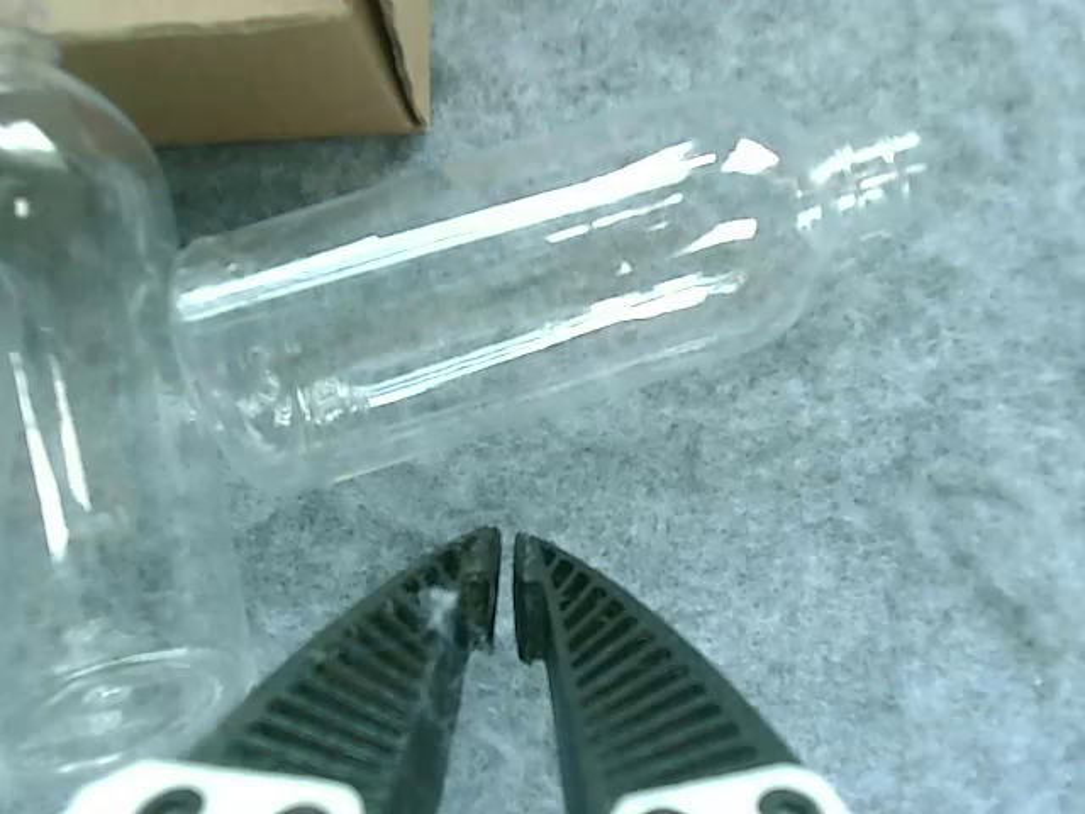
**Question:** Estimate the actual length of the bottle at (360, 331). [centimeters] Return JSON.
**Answer:** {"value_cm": 14.0}

**Question:** Edge to edge, how wide is the bottle at (360, 331) (centimeters)? Return JSON.
**Answer:** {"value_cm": 5.0}

**Question:** How far back from the lens is the cardboard box (centimeters)? Return JSON.
**Answer:** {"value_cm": 11.9}

**Question:** how far is the cardboard box at (200, 72) from the bottle at (360, 331) in real life
[centimeters] Return JSON.
**Answer:** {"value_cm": 4.8}

